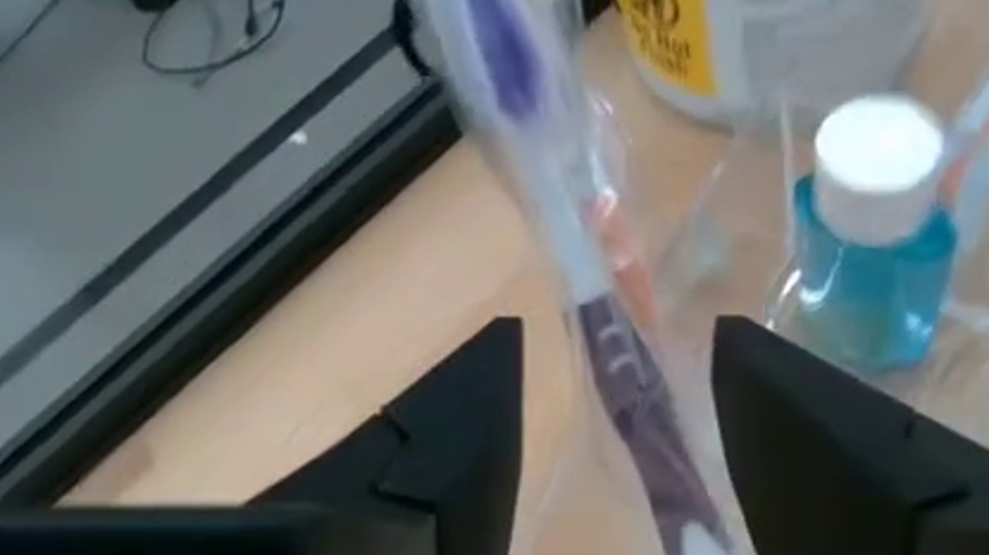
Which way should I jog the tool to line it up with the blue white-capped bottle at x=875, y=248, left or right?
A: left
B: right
B: right
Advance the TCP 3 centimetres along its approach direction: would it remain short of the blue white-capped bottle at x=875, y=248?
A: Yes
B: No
A: Yes
